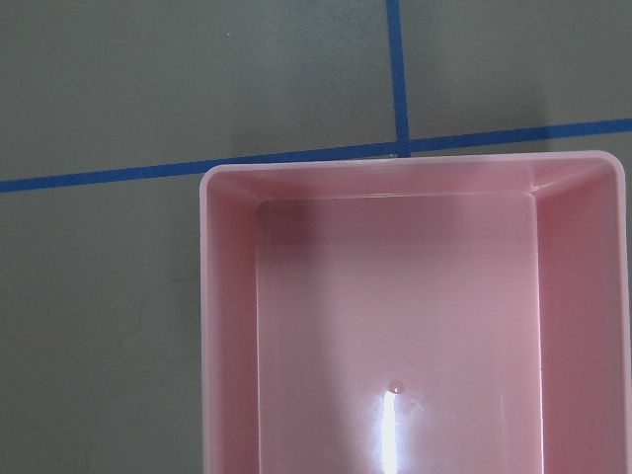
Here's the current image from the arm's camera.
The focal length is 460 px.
From this vantage point, how far off is the spot at 11,238, in millimetres? A rough figure will do. Just the number.
=> 403
How far from the camera would you say the spot at 467,91 is, in millimetres? A rough figure will do. Just the number.
=> 366
what is distance between the spot at 11,238 and the spot at 386,259
Answer in millimetres. A rough figure will do. Just the number.
=> 329
Determine whether the spot at 529,387 is positioned at a distance of less than 480 millimeters from the camera. Yes or no?
=> yes
What's the depth of the spot at 94,146 in this frame, in millimetres? A rough figure will do. Just the number.
=> 396
Straight-line distance, the spot at 94,146 to the spot at 99,434, in millimetres? A rough figure will do. Just the number.
=> 248
distance from camera to the spot at 400,228, in millimetres? A rough figure will do. Just the number.
=> 367
Find the distance between the spot at 386,259 and the camera. Answer in millimetres. A rough figure will do. Just the number.
=> 367
